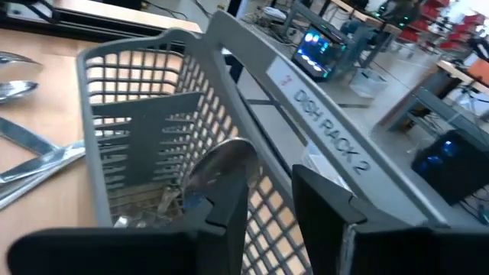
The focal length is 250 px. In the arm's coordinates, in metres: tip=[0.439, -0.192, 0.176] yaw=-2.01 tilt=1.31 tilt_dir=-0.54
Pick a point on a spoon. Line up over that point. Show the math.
Spoon: pixel (222, 163)
Spot straight below the gripper: below the image
Error right in the image ≈ -0.017 m
Error up in the image ≈ 0.018 m
Image right, in the arm's axes = (cos(yaw), sin(yaw)) = (cos(-2.01), sin(-2.01)) = (-0.425, -0.905)
Image up, in the arm's axes = (-sin(yaw), cos(yaw)) = (0.905, -0.425)
Move = error right × image right + error up × image up = -0.017 × (-0.425, -0.905) + 0.018 × (0.905, -0.425) = (0.024, 0.008) m
New position = tip + move = (0.439, -0.192) + (0.024, 0.008) = (0.463, -0.184) m
Distance to move = √(0.024² + 0.008²) = 0.025 m
Lined up already (within 0.02 m)? 0.025 ≥ 0.02, so no
